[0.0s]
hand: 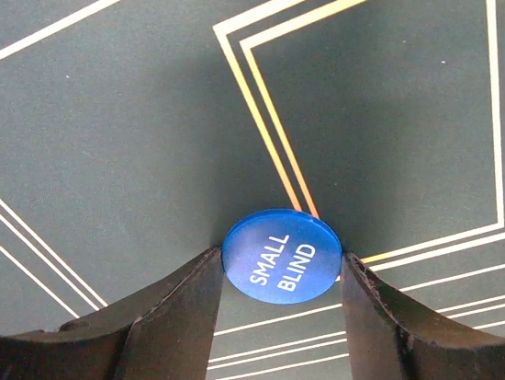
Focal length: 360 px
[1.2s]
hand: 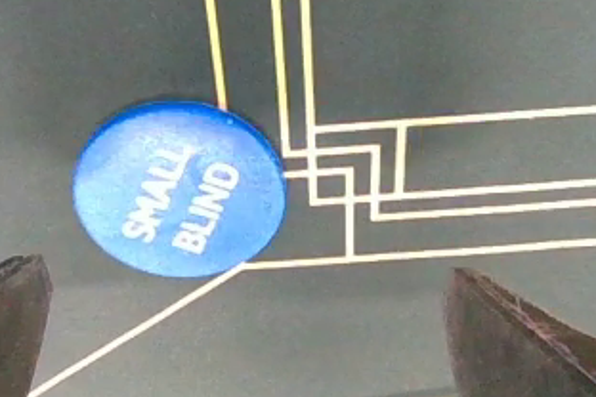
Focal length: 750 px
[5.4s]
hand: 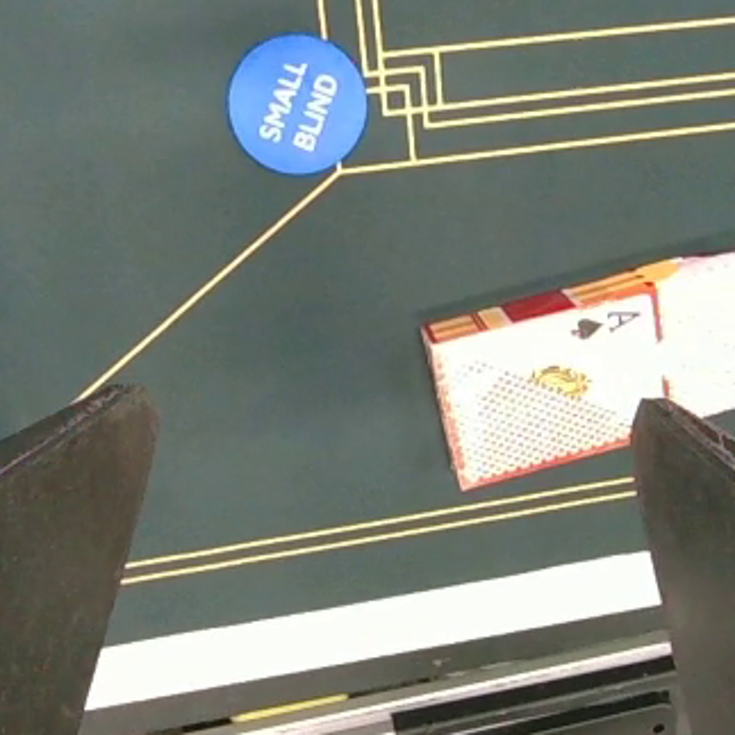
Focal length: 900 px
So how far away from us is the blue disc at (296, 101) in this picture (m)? 0.313 metres
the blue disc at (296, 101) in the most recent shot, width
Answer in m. 0.048 metres
